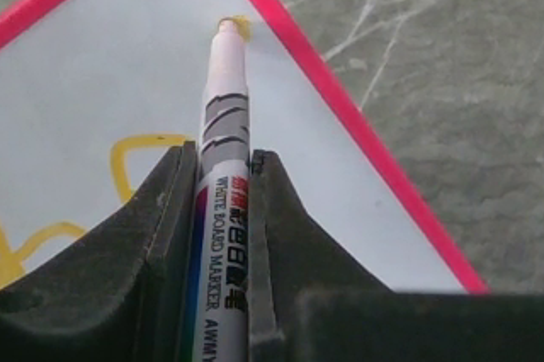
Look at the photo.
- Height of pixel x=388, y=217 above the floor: 5.9 inches
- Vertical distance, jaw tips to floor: 8.8 inches
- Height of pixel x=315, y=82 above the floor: 7.3 inches
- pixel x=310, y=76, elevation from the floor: 7.3 inches
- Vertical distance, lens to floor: 14.5 inches
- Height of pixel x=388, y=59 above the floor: 0.0 inches
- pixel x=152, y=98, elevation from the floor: 7.8 inches
